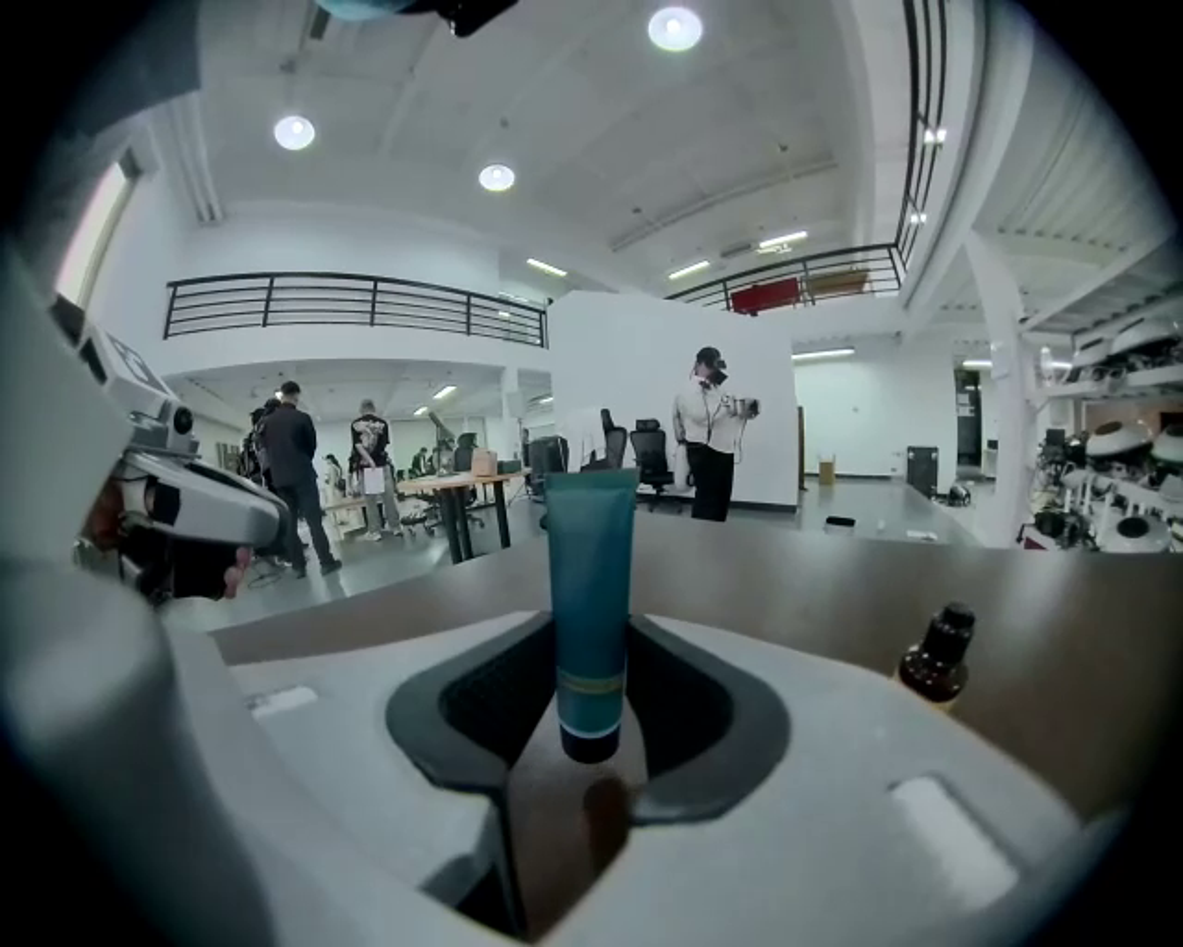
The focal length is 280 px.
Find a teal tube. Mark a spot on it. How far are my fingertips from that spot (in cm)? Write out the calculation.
Where the fingertips would meet: at (579, 611), depth ~ 10.7 cm
Teal tube: at (588, 574), depth ~ 9.1 cm
Forward = object depth - fingertip depth = 9.1 - 10.7 = -1.6 cm
Right of the fingertips ~ 0.4 cm
Down from the fingertips ~ -2.2 cm
Straight-line distance = sqrt(forward**2 + right**2 + down**2) = sqrt((-1.6)**2 + 0.4**2 + (-2.2)**2) = 2.7 cm
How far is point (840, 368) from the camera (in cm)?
371.5
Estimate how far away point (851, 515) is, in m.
2.336
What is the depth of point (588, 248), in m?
5.518
